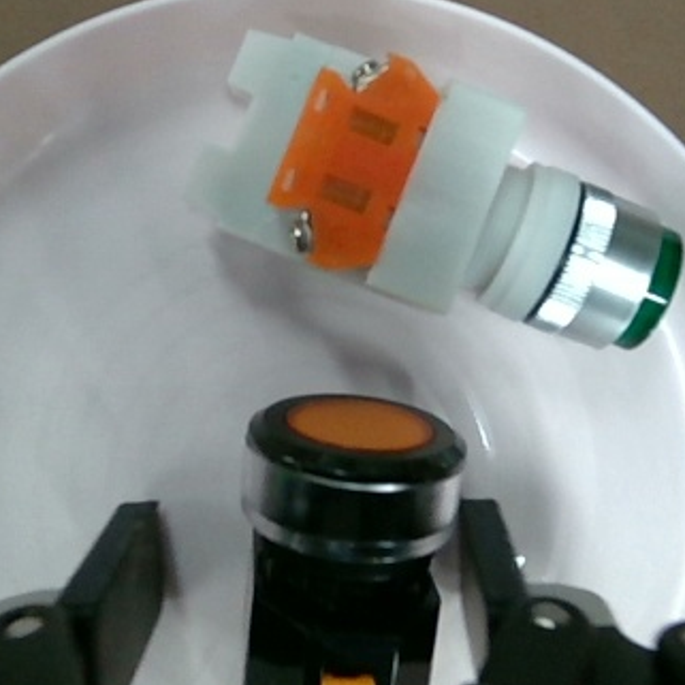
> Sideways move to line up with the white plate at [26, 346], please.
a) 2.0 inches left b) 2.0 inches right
a)
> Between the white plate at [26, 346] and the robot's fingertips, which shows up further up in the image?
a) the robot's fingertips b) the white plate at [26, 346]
b)
